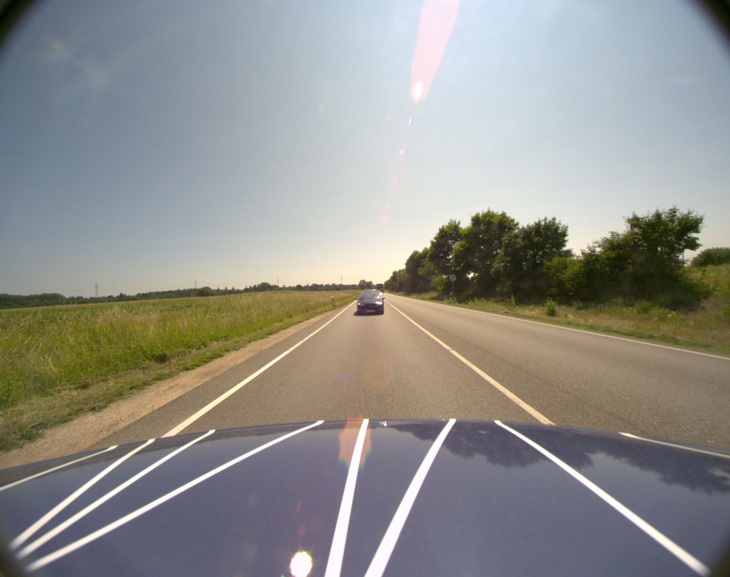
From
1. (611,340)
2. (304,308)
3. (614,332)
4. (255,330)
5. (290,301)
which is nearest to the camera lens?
(611,340)

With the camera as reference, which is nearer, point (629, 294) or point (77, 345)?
point (77, 345)

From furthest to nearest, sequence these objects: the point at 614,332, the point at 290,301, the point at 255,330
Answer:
the point at 290,301 > the point at 255,330 > the point at 614,332

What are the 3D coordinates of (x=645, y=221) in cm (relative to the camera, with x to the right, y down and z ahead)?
(1331, -335, 1223)

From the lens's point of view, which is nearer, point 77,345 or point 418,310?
point 77,345

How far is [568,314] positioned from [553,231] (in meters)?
9.55

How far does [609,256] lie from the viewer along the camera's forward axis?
13.8m

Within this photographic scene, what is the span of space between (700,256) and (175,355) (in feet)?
293

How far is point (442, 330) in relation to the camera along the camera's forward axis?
993 centimetres

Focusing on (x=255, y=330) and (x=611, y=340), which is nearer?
(x=611, y=340)

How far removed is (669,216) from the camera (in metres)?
12.5

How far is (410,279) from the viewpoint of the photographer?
6464 centimetres

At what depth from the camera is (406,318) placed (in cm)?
1400

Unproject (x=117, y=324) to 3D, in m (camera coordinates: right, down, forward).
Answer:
(-6.72, 0.91, 6.92)

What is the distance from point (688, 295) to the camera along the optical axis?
10464mm

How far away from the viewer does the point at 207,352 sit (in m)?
8.16

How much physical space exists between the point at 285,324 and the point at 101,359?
839 cm

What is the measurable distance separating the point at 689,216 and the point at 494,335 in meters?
12.5

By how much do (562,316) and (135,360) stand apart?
53.4ft

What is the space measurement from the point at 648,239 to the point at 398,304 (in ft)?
56.8

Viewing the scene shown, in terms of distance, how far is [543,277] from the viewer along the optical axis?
18.5 m

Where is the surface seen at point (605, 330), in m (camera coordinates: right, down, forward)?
(7.75, 1.26, 8.32)

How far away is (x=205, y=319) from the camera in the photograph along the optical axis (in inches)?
511
